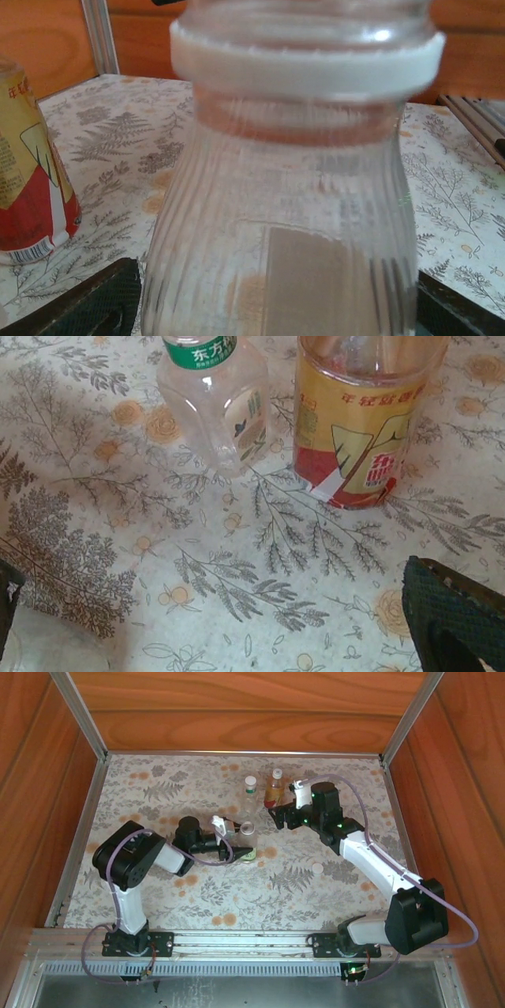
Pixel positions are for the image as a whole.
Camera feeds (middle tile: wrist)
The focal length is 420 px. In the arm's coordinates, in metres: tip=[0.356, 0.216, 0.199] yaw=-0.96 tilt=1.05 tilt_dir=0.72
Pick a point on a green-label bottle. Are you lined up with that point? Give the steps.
Green-label bottle: pixel (211, 387)
Going straight down, the gripper lands at: (269, 661)
Gap right in the picture: about -0.011 m
Gap up in the picture: about 0.130 m
Picture right, in the arm's axes = (cos(yaw), sin(yaw)) = (cos(-0.96), sin(-0.96)) = (0.574, -0.819)
Picture up, in the arm's axes = (-sin(yaw), cos(yaw)) = (0.819, 0.574)
Move = gap right * picture right + gap up * picture up = -0.011 * (0.574, -0.819) + 0.130 * (0.819, 0.574) = (0.100, 0.084) m
Target = tip + move = (0.356, 0.216) + (0.100, 0.084) = (0.456, 0.300) m
Distance to move = sqrt(0.100^2 + 0.084^2) = 0.131 m
Lined up (within 0.02 m)? 0.131 >= 0.02, so no
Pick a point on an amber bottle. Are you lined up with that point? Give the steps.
Amber bottle: pixel (369, 387)
Going straight down, the gripper lands at: (269, 661)
Gap right in the picture: about 0.062 m
Gap up in the picture: about 0.088 m
Picture right, in the arm's axes = (cos(yaw), sin(yaw)) = (cos(-0.96), sin(-0.96)) = (0.574, -0.819)
Picture up, in the arm's axes = (-sin(yaw), cos(yaw)) = (0.819, 0.574)
Move = gap right * picture right + gap up * picture up = 0.062 * (0.574, -0.819) + 0.088 * (0.819, 0.574) = (0.108, 0.000) m
Target = tip + move = (0.356, 0.216) + (0.108, 0.000) = (0.464, 0.216) m
Distance to move = sqrt(0.108^2 + 0.000^2) = 0.108 m
Lined up (within 0.02 m)? 0.108 >= 0.02, so no
